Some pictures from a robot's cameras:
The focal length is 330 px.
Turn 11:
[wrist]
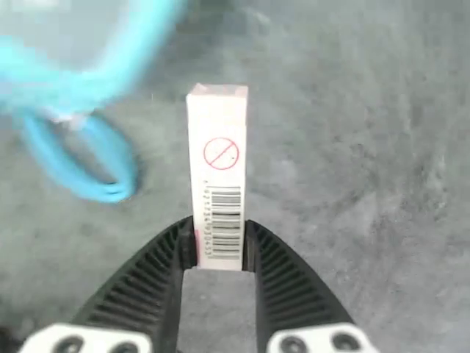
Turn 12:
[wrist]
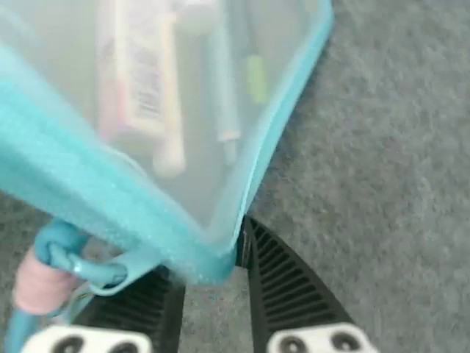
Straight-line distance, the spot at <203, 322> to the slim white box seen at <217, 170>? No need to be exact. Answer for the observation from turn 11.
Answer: Approximately 6 inches
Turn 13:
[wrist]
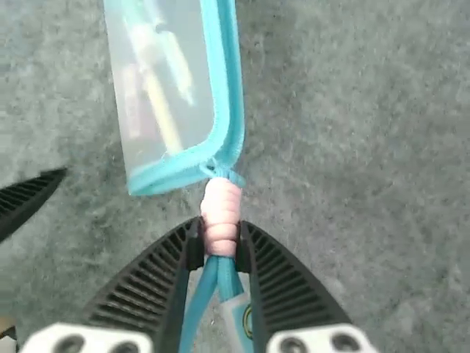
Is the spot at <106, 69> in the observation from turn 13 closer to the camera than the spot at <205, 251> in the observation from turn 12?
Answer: No
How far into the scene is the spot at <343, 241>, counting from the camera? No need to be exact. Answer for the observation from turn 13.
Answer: Approximately 11 inches
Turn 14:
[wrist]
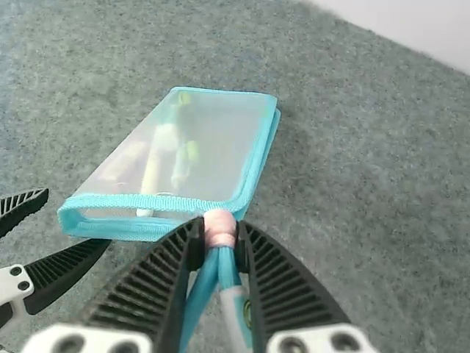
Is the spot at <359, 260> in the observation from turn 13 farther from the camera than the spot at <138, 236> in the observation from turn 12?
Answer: Yes
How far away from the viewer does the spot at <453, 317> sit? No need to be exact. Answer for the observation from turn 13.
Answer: Approximately 11 inches
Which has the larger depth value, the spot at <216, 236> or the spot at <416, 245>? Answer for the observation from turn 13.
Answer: The spot at <416, 245>
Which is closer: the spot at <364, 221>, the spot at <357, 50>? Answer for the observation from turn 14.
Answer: The spot at <364, 221>
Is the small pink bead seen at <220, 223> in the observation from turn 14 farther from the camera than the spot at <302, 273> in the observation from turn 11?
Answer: Yes
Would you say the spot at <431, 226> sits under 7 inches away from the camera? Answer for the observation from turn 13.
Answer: No
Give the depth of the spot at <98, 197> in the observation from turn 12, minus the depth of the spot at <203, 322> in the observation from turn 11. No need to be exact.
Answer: -6 inches
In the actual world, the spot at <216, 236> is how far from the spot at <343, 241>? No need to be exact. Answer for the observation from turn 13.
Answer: Approximately 7 inches
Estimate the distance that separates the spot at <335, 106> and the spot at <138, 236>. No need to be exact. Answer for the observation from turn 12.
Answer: Approximately 7 inches
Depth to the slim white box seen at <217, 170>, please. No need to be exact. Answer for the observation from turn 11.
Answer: Approximately 4 inches
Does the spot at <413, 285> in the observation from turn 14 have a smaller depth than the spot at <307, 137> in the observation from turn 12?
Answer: No
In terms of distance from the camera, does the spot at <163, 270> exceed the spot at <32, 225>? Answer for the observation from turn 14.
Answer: No
